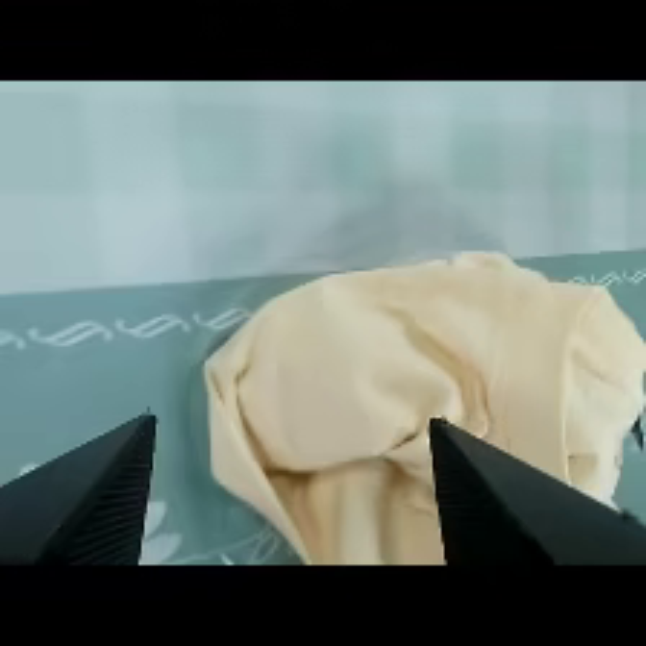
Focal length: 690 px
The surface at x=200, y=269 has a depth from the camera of 308 millimeters.
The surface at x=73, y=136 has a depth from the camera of 274 millimeters.
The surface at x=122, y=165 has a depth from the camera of 285 millimeters.
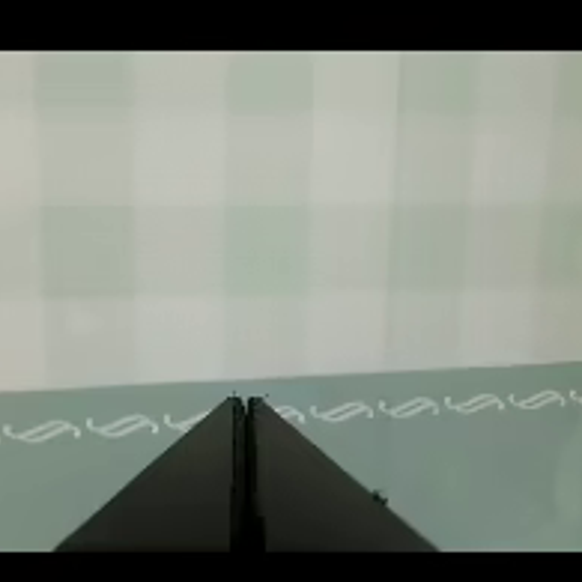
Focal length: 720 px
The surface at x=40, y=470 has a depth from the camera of 315 millimeters.
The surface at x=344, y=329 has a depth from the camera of 344 millimeters.
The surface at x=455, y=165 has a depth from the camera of 344 millimeters.
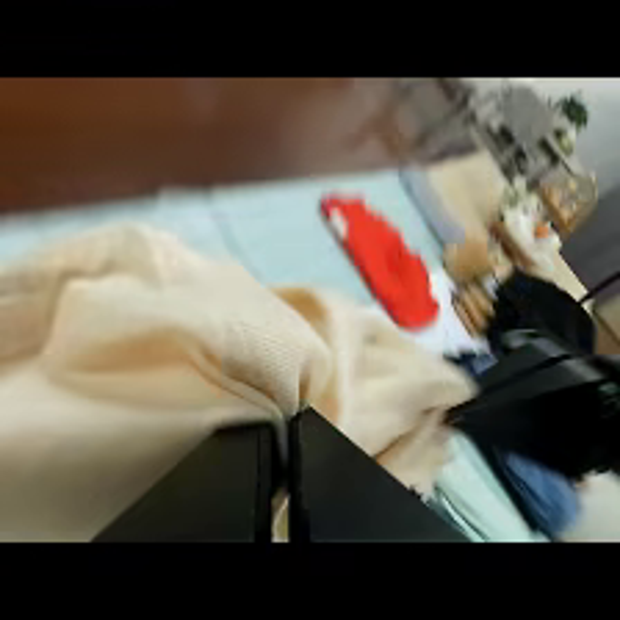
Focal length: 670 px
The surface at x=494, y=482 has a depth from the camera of 1181 millimeters.
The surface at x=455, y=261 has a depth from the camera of 1797 millimeters.
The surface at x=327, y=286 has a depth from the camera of 1231 millimeters.
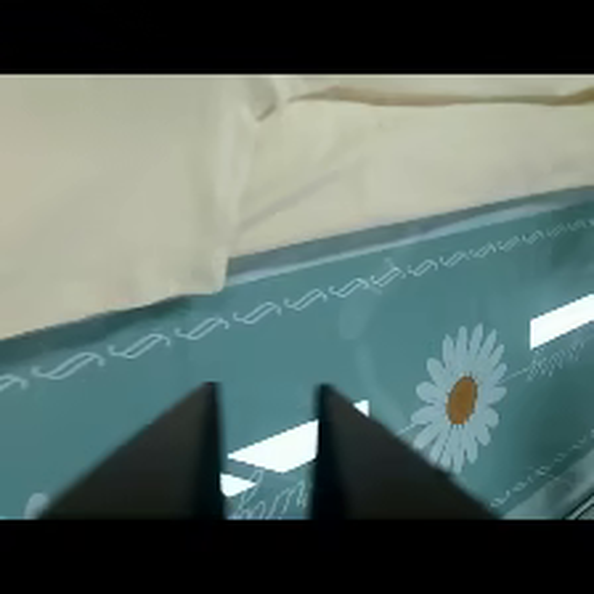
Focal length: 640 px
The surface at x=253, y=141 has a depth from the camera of 330 millimeters.
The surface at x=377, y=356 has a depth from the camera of 418 millimeters.
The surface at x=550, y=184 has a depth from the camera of 521 millimeters.
